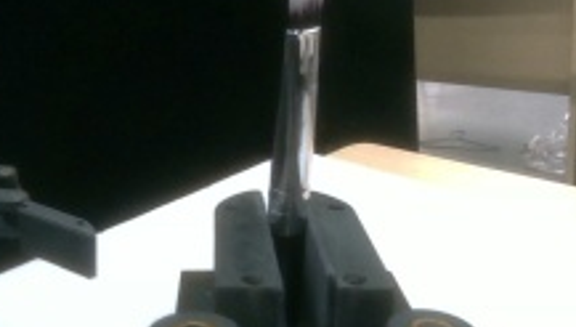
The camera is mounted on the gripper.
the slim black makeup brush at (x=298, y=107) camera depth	0.10 meters.
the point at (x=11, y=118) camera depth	1.13 meters.
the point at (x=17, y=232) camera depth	0.25 meters.
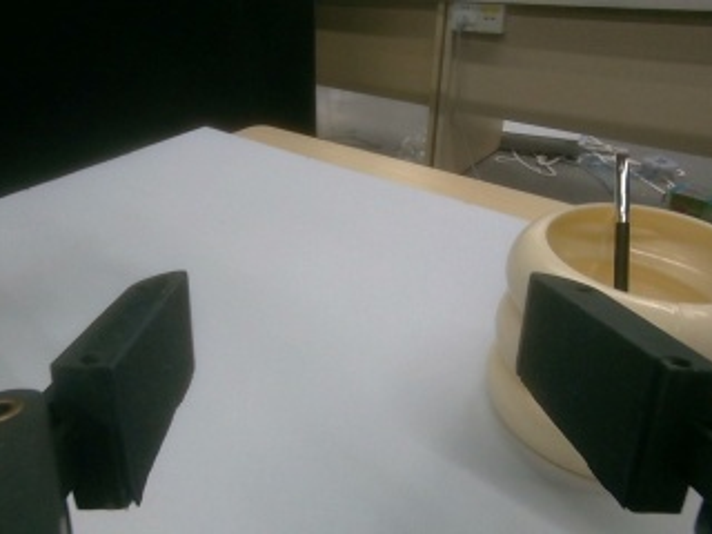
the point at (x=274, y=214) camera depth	0.44 meters.
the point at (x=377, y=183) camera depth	0.50 meters.
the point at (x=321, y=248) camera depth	0.40 meters.
